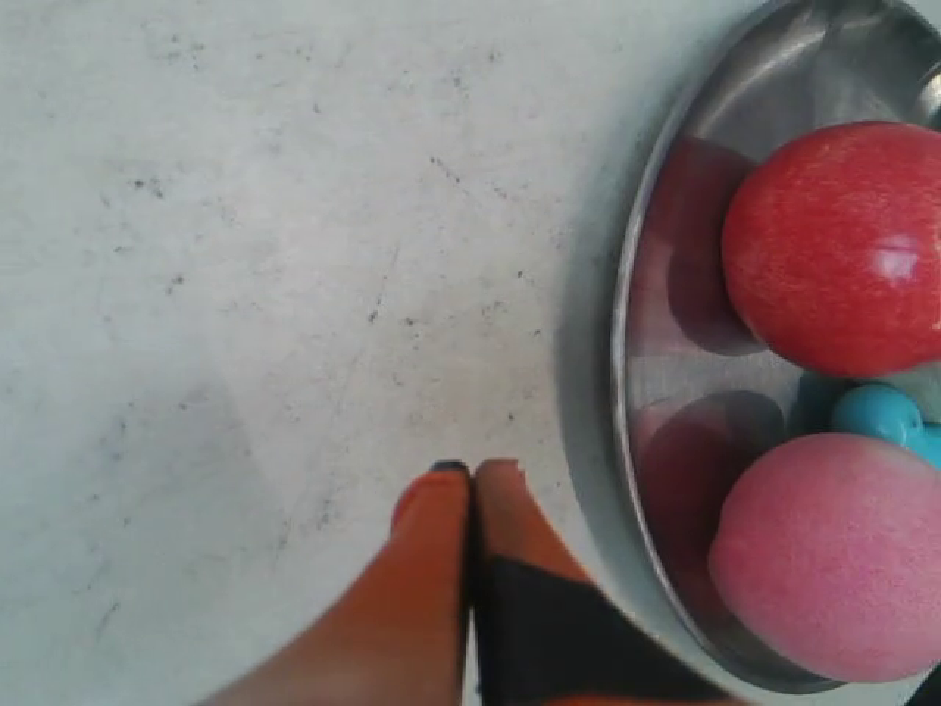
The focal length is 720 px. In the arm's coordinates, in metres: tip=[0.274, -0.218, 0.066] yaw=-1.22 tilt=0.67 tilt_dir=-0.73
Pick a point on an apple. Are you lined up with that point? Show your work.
Apple: pixel (840, 243)
Going straight down, the gripper lands at: (305, 434)
Offset right in the picture ~ 0.140 m
Offset up in the picture ~ 0.048 m
Picture right, in the arm's axes = (cos(yaw), sin(yaw)) = (cos(-1.22), sin(-1.22)) = (0.344, -0.939)
Picture up, in the arm's axes = (-sin(yaw), cos(yaw)) = (0.939, 0.344)
Move = offset right * picture right + offset up * picture up = 0.140 * (0.344, -0.939) + 0.048 * (0.939, 0.344) = (0.093, -0.115) m
New position = tip + move = (0.274, -0.218) + (0.093, -0.115) = (0.367, -0.333) m
Distance to move = sqrt(0.093**2 + (-0.115)**2) = 0.148 m
Lined up (within 0.02 m)? 0.148 >= 0.02, so no
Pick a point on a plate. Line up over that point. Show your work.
Plate: pixel (662, 387)
Going straight down, the gripper lands at: (305, 434)
Offset right in the picture ~ 0.125 m
Offset up in the picture ~ 0.001 m
Picture right, in the arm's axes = (cos(yaw), sin(yaw)) = (cos(-1.22), sin(-1.22)) = (0.344, -0.939)
Picture up, in the arm's axes = (-sin(yaw), cos(yaw)) = (0.939, 0.344)
Move = offset right * picture right + offset up * picture up = 0.125 * (0.344, -0.939) + 0.001 * (0.939, 0.344) = (0.044, -0.117) m
New position = tip + move = (0.274, -0.218) + (0.044, -0.117) = (0.318, -0.335) m
Distance to move = sqrt(0.044**2 + (-0.117)**2) = 0.125 m
Lined up already (within 0.02 m)? 0.125 >= 0.02, so no
